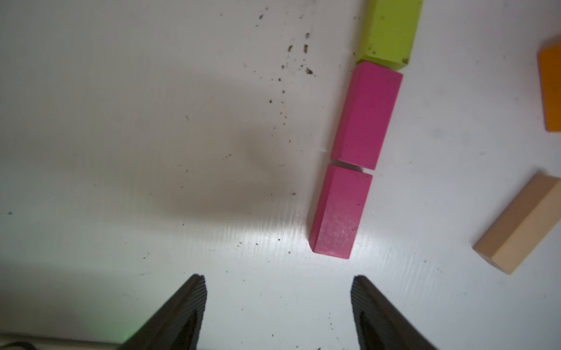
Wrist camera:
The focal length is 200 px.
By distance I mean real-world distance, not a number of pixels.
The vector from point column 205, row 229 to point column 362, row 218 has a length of 12 centimeters.
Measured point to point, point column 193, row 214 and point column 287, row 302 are 10 centimeters apart.
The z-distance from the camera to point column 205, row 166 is 14 centimeters.
